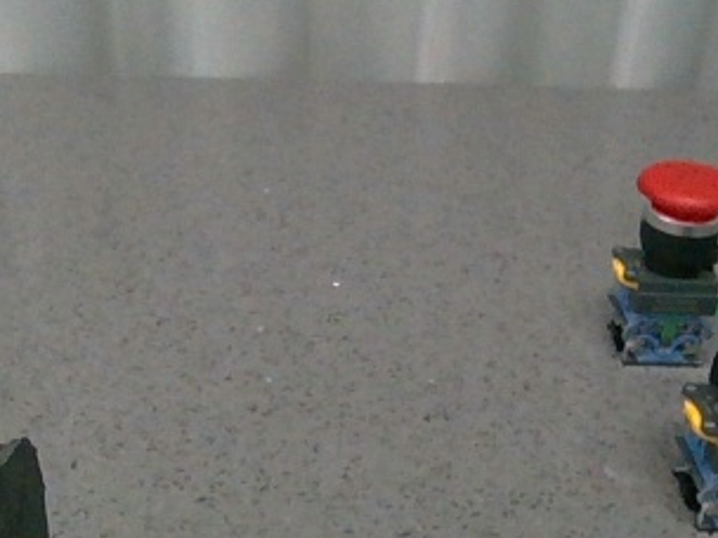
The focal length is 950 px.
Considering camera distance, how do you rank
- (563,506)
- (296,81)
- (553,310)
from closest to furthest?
(563,506)
(553,310)
(296,81)

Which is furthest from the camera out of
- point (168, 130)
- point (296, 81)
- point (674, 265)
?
point (296, 81)

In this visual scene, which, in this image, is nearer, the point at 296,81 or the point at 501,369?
the point at 501,369

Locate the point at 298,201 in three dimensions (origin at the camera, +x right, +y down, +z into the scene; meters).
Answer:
(-0.033, -0.036, 0.507)

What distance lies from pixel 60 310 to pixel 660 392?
25.2cm

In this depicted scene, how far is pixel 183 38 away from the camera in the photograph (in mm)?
671

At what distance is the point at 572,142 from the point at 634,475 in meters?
0.310

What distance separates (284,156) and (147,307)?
0.182m

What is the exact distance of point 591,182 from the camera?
543mm

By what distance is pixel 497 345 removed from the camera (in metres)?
0.396

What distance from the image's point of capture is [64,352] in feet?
1.242

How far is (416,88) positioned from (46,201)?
11.61 inches

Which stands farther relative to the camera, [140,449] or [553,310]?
[553,310]

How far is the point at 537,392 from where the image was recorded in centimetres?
36.7

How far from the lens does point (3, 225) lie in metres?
0.474

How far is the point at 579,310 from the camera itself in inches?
16.65

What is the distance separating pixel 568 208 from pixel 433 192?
2.87 inches

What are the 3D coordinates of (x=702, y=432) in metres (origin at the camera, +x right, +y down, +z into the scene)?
(0.105, 0.050, 0.293)

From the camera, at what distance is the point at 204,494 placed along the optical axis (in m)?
0.311

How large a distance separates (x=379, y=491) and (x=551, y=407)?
0.082m

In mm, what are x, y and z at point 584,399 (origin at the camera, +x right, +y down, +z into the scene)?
(86, 50, 366)

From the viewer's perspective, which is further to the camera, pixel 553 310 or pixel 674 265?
pixel 553 310

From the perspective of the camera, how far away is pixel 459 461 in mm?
331
